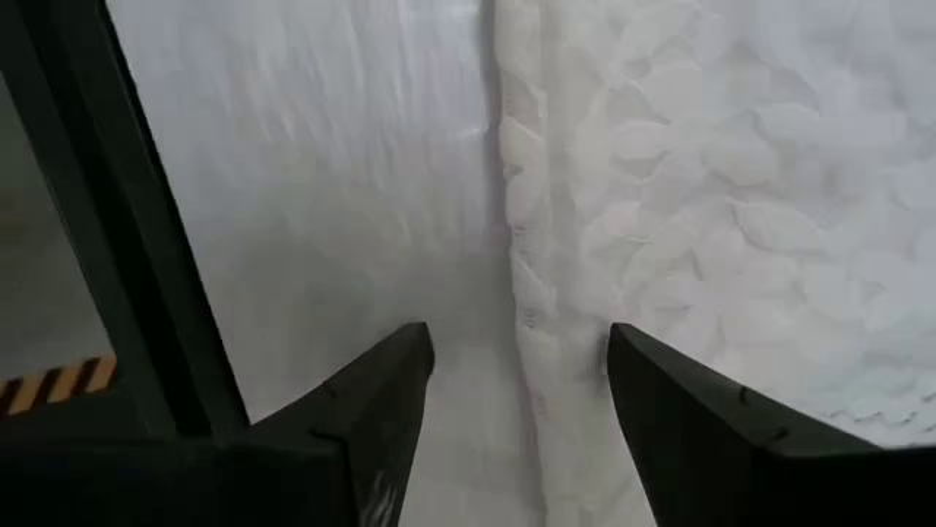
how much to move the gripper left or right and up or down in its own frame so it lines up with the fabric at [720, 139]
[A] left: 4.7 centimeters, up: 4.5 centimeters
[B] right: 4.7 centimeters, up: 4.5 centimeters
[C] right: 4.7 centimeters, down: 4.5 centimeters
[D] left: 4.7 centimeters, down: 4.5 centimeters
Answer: [B]
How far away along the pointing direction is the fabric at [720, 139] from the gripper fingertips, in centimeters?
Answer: 1.5 centimeters
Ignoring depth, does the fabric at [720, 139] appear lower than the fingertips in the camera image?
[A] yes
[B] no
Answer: [B]
